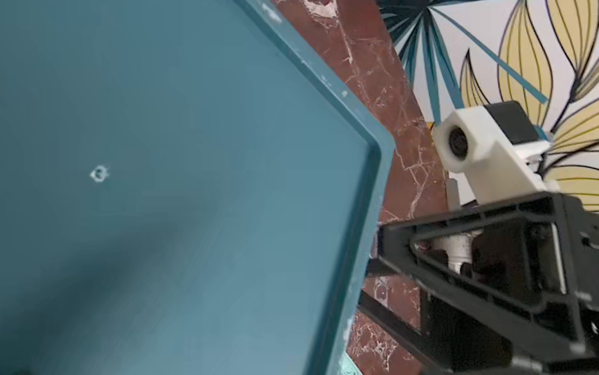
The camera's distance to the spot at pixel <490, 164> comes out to 28 cm.
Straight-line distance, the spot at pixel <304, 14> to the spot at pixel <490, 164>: 34 cm.
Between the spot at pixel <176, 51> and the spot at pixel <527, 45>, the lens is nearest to the spot at pixel <176, 51>.
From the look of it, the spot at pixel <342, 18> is 59 cm from the camera.
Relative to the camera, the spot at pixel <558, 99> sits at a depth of 63 cm.
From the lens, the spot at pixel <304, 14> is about 53 cm away.
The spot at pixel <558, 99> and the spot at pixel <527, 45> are 8 cm apart.
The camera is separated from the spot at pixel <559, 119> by 64 cm.
